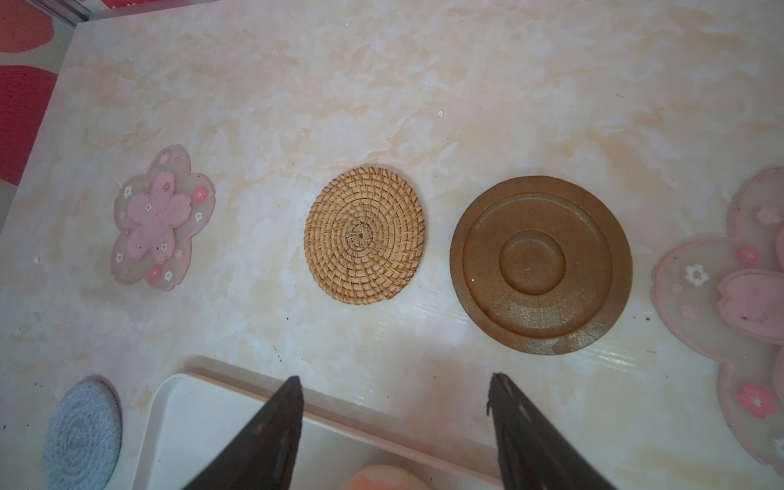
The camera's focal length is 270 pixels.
Measured along the approach axis, the fingertips are short of the brown coaster at column 540, row 254 by 3.9 inches.
I need to move sideways to line up with the pink flower coaster at column 164, row 203, and the move is 10.1 inches to the left.
The forward offset of the woven rattan coaster at column 366, row 220 from the gripper's fingertips along the approach axis is 5.8 inches.
Measured against the claw, the woven rattan coaster at column 366, row 220 lies left.
